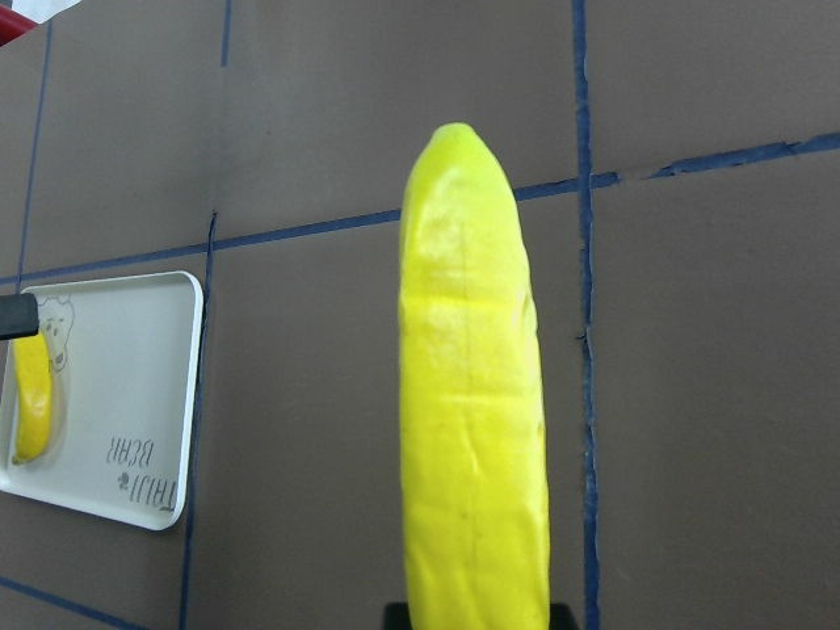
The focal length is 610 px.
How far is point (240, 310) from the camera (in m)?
0.608
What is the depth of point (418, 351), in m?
0.124
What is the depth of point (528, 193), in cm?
46.1
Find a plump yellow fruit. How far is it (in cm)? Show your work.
Pixel: (470, 381)
Edges: (400, 380), (539, 374)
Apparent size = √((539 - 400)² + (380 - 374)²) = 139 px
Real size ≈ 2.9 cm
Depth = focal length · real size / apparent size = 610 · 2.9 / 139 = 12.7 cm
